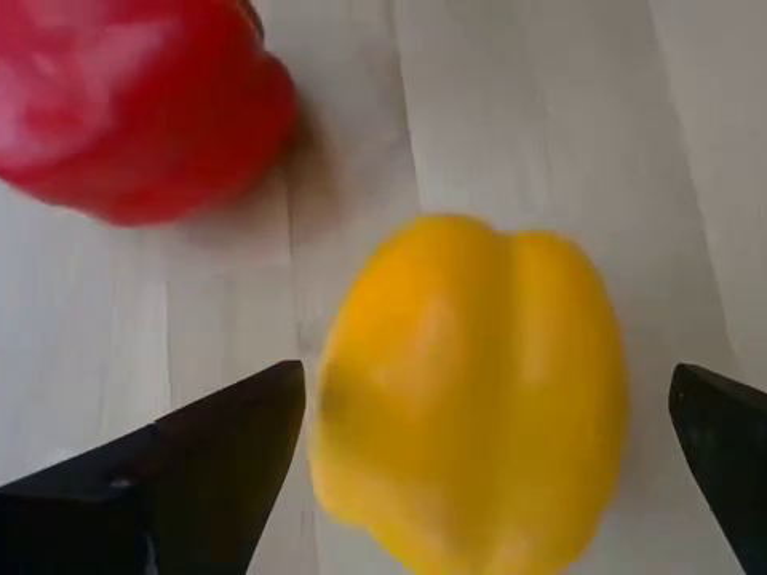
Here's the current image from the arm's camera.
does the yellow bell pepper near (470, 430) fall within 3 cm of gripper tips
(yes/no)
yes
